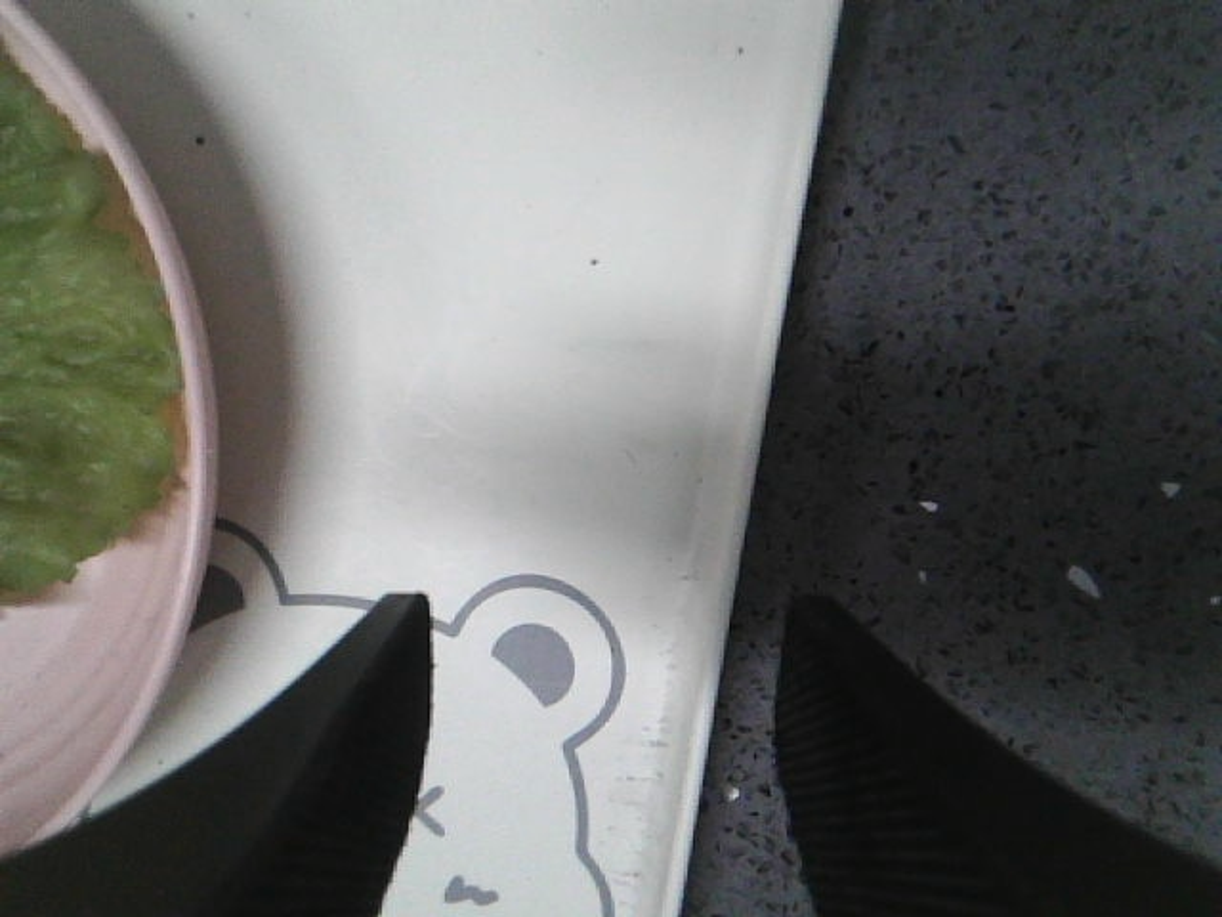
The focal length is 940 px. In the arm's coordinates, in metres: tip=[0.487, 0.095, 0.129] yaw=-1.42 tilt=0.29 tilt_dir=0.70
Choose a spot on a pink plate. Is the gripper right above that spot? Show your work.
Pink plate: at (86, 650)
Going straight down, the gripper lands at: (658, 550)
Gap right in the image ≈ -0.123 m
Gap up in the image ≈ -0.029 m
Image right, in the arm's axes = (cos(yaw), sin(yaw)) = (cos(-1.42), sin(-1.42)) = (0.150, -0.989)
Image up, in the arm's axes = (-sin(yaw), cos(yaw)) = (0.989, 0.150)
Move = gap right · image right + gap up · image up = -0.123 · (0.150, -0.989) + (-0.029) · (0.989, 0.150) = (-0.047, 0.117) m
Goal = tip + move = (0.487, 0.095) + (-0.047, 0.117) = (0.440, 0.212) m
Distance to move = √((-0.047)² + 0.117²) = 0.126 m
Lined up (within 0.02 m)? 0.126 ≥ 0.02, so no
